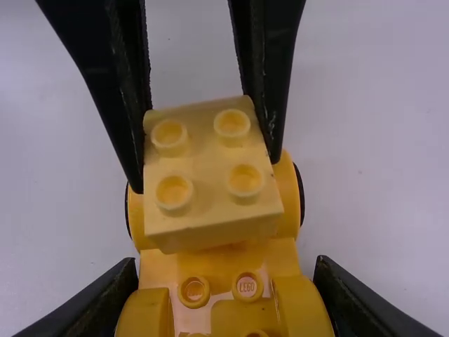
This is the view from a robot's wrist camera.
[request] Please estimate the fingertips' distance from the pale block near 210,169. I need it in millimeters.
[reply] Approx. 41 mm
